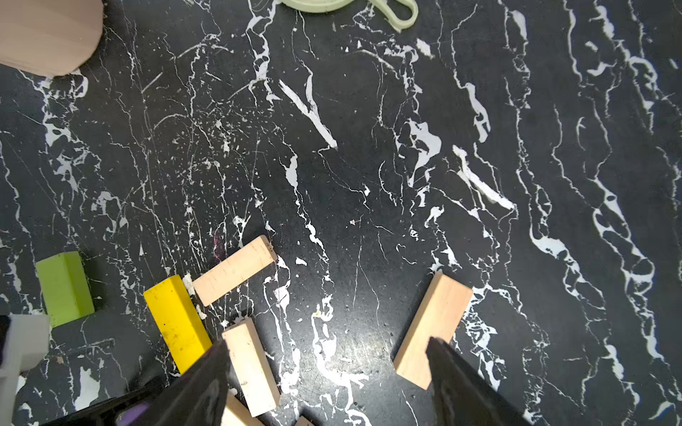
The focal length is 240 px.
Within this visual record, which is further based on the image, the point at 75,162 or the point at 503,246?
the point at 75,162

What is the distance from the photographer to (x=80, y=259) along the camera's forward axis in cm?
23.7

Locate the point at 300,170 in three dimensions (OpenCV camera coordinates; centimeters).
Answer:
(-2.9, -4.0, 22.7)

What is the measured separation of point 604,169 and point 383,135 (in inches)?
7.69

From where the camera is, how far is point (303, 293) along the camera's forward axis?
226 millimetres

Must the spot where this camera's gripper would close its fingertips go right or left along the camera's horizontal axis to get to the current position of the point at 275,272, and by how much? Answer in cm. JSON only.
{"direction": "left", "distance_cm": 5.3}

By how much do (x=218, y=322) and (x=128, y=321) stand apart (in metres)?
0.092

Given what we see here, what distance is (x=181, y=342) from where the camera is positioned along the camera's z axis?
21.7cm

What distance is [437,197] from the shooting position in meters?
0.219

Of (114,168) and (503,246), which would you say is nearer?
(503,246)

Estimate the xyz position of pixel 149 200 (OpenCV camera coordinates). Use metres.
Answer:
(-0.179, -0.014, 0.236)

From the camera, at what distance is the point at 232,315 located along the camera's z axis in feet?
0.756

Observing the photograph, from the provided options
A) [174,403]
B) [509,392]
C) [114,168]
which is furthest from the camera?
[114,168]

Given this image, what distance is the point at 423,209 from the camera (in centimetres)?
22.0

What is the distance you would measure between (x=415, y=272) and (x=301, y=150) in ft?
0.495

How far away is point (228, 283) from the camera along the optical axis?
0.216m

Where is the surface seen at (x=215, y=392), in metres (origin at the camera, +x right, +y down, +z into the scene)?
(-0.038, 0.054, 0.078)

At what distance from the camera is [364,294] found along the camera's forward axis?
222 millimetres

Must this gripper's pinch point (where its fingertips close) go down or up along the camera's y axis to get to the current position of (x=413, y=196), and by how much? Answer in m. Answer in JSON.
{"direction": "up", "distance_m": 0.067}

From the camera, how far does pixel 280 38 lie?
0.753ft

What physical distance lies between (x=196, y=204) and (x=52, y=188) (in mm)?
154

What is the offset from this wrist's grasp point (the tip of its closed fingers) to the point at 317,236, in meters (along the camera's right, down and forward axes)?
(-0.014, -0.032, 0.130)

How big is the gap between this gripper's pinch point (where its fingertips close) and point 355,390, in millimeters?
163

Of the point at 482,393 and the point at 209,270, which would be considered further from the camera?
the point at 209,270

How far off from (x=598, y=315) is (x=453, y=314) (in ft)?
0.432

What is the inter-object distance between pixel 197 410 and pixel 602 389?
32.3 centimetres

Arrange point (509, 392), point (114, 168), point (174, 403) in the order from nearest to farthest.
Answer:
point (174, 403) → point (509, 392) → point (114, 168)
